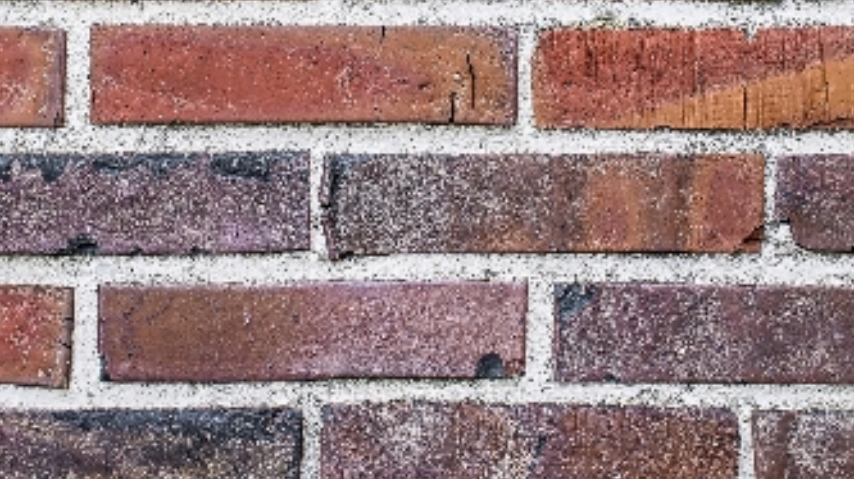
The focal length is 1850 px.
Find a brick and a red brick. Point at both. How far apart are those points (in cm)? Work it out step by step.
Brick: pixel (542, 206), depth ≈ 95.0 cm
Red brick: pixel (747, 80), depth ≈ 94.9 cm
Difference across the image ≈ 12.3 cm
Depth difference = 95.0 - 94.9 = 0.1 cm
Straight-line distance = √(difference across the image² + depth difference²) = √(12.3² + 0.1²) = 12.3 cm
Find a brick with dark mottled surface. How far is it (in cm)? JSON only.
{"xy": [532, 454], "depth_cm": 95.6}
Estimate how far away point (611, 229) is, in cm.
95.1
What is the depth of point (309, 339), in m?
0.95
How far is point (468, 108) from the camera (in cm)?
94.7
